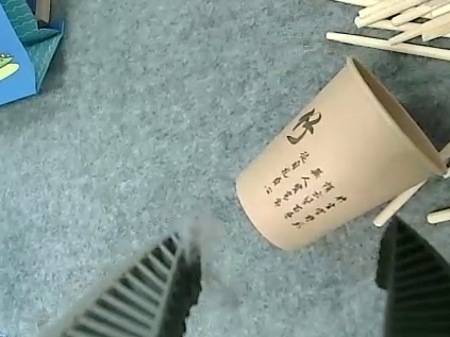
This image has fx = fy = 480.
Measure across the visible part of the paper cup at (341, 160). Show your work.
True span: about 10.4 cm
Edge pixels: (258, 229), (404, 109)
Span in the image = sqrt((404 - 258)^2 + (229 - 109)^2) = 189 px
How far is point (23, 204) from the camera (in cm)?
41.6
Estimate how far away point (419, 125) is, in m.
0.268
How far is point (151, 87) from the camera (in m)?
0.377
